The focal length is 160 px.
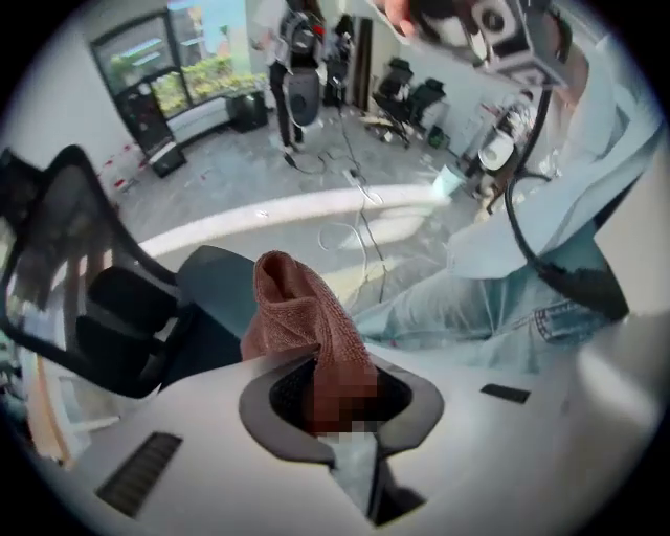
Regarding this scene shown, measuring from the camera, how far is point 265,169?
4.261 ft

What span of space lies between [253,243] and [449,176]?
203.3cm

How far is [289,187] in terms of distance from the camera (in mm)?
1233

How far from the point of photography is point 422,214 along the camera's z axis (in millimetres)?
1351

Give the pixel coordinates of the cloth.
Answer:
(305, 313)

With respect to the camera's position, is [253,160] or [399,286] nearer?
[399,286]

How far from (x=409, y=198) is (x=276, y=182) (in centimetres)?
126.2

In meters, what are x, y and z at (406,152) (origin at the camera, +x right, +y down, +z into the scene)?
(1.020, -1.623, 1.841)

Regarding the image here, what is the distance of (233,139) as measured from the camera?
1480 mm

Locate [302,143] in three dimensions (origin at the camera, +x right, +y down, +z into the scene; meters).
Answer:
(-0.376, -1.409, 1.528)

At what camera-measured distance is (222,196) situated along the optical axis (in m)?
1.123

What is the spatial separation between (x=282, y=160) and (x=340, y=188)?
700 millimetres

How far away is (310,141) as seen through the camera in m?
1.567

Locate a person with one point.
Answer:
(277, 82)

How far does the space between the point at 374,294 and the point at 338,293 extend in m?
0.230

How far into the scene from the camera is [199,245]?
0.939m

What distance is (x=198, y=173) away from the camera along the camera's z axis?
1203 mm

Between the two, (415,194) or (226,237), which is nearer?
(226,237)
